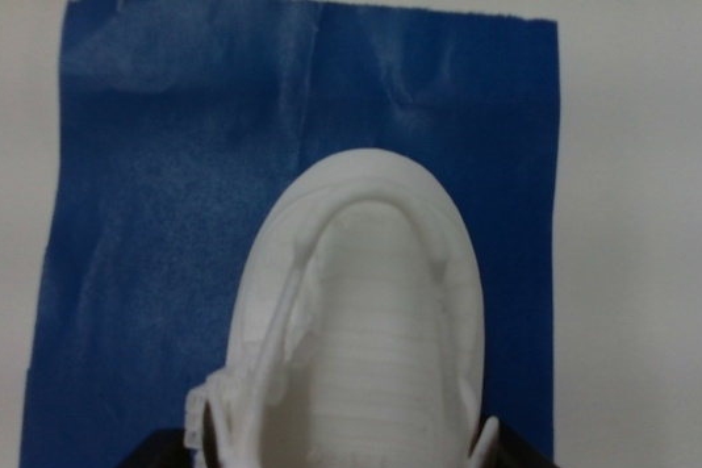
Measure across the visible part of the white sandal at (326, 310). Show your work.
Physical span ≈ 5.8 cm
Edges: (234, 310), (483, 310)
Apparent span = 483 - 234 = 249 px
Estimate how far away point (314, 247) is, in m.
0.13
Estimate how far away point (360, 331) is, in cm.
12.1
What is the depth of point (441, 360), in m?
0.12
